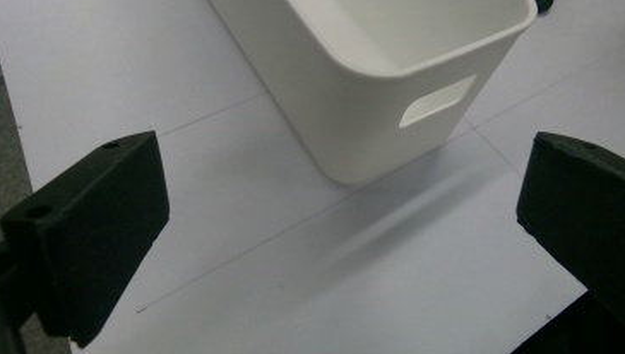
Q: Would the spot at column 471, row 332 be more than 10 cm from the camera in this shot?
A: Yes.
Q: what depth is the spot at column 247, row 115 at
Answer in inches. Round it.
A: 9
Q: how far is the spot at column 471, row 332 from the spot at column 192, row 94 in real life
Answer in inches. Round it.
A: 8
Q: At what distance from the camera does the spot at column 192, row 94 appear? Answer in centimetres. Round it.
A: 25
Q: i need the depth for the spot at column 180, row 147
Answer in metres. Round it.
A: 0.22
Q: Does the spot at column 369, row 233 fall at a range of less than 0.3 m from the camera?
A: Yes.
